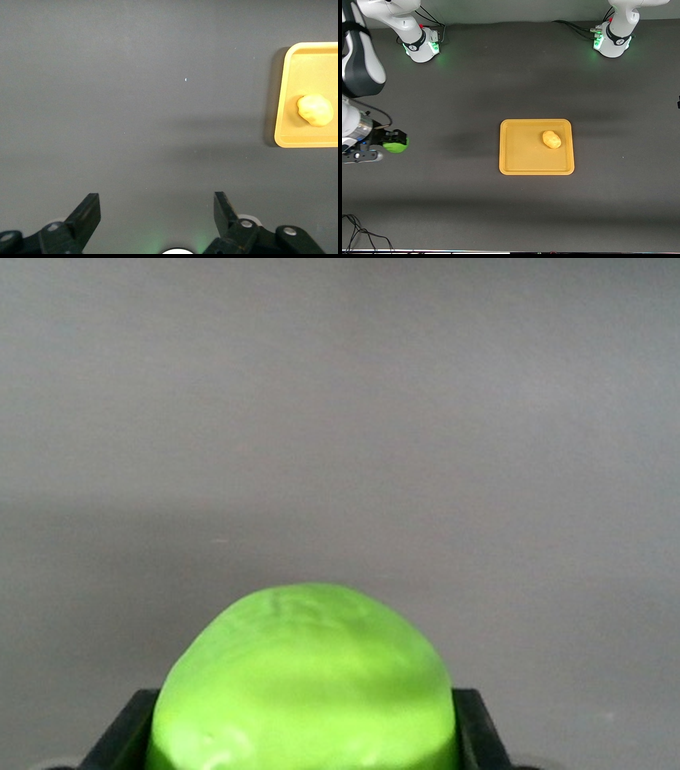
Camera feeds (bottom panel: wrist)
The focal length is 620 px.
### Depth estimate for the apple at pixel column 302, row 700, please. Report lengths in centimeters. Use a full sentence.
The distance from the camera to the apple at pixel column 302, row 700 is 12.2 cm.

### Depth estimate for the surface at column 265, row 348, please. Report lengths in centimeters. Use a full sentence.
The distance from the camera to the surface at column 265, row 348 is 38.2 cm.

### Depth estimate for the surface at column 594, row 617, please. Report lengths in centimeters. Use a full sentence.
The distance from the camera to the surface at column 594, row 617 is 40.9 cm.

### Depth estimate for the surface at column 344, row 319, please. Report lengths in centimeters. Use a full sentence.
The distance from the camera to the surface at column 344, row 319 is 37.7 cm.

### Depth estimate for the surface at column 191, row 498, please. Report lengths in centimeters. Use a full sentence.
The distance from the camera to the surface at column 191, row 498 is 40.3 cm.

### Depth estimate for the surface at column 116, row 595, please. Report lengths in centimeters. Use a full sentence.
The distance from the camera to the surface at column 116, row 595 is 41.9 cm.

